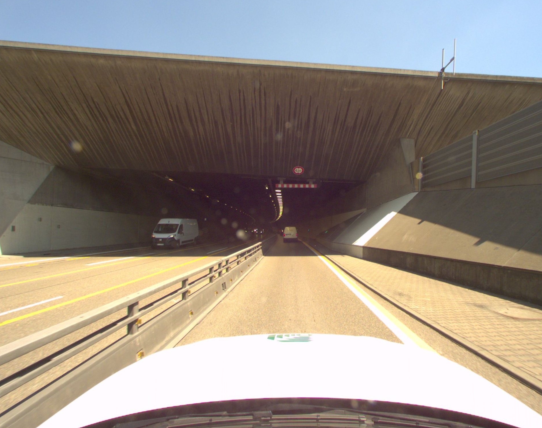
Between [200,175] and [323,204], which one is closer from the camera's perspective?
[200,175]

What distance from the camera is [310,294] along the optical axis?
21.8ft

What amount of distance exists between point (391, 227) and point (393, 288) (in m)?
7.07

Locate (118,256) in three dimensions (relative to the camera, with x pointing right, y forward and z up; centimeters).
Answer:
(-900, 1694, -255)

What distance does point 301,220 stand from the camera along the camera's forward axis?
62457mm

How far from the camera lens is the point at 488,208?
848 centimetres

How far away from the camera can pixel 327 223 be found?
109 ft

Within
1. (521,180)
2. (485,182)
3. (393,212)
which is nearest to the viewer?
(521,180)

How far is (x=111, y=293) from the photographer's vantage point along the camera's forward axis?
709 cm

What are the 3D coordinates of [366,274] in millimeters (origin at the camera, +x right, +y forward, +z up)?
(3223, 9015, -1980)

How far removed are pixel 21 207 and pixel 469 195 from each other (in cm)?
2355

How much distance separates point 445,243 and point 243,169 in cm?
1340

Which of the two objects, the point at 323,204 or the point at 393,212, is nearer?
the point at 393,212

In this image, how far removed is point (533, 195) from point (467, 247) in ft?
7.29

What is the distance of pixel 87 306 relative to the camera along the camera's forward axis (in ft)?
19.1

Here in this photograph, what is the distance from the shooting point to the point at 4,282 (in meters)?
8.99

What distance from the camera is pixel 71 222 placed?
2133 cm

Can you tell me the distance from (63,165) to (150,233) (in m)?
14.6

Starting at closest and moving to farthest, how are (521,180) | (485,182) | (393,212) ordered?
(521,180)
(485,182)
(393,212)

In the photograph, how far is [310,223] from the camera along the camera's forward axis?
4820 cm

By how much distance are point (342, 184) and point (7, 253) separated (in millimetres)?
21457

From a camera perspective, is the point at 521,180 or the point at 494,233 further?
the point at 521,180

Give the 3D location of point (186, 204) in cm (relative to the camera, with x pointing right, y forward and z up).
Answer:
(-1317, 4476, 131)
